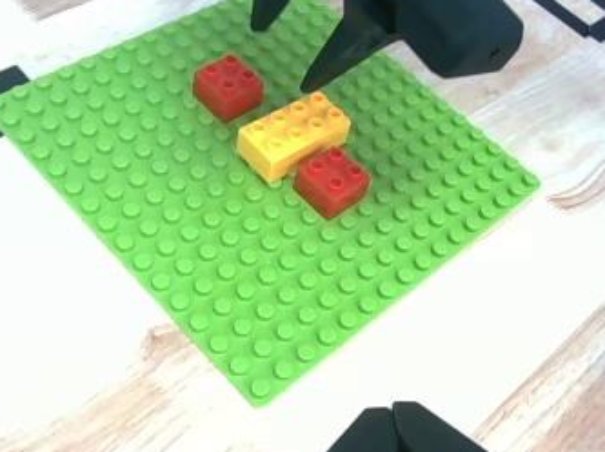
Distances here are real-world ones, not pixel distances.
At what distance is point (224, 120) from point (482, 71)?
0.596 feet

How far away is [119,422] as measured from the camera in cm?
33.4

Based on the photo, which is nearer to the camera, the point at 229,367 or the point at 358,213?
the point at 229,367

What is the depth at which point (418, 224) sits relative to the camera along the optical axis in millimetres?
439

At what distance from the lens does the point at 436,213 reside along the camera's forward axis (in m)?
0.444

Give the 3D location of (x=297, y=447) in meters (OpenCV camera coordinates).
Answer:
(-0.003, 0.108, 0.340)

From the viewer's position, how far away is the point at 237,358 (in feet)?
1.190

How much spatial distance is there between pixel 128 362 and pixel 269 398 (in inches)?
2.88

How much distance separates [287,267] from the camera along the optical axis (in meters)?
0.401

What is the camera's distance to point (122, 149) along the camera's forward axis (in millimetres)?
438

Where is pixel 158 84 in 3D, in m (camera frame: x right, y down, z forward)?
(-0.092, -0.090, 0.476)

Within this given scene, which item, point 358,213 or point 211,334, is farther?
point 358,213

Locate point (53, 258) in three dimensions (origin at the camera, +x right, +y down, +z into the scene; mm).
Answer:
(-132, 18, 384)

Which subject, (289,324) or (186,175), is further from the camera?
(186,175)

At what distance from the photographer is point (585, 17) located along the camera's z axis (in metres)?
0.613

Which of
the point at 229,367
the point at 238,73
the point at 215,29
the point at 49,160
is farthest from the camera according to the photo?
the point at 215,29

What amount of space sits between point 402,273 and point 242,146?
0.122 meters

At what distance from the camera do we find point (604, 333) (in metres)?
0.414

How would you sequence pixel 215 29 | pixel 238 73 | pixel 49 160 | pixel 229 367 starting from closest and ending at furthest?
pixel 229 367
pixel 49 160
pixel 238 73
pixel 215 29

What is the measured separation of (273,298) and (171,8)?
9.76 inches

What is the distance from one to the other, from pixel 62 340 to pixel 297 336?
0.119 metres

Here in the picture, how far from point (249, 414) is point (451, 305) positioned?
136mm

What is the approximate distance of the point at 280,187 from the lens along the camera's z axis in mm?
439
